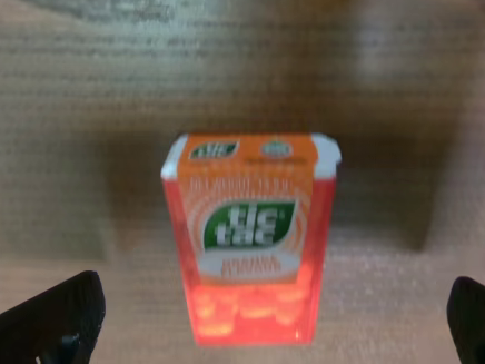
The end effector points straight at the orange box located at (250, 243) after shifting 0.4 cm to the left and 2.1 cm up.
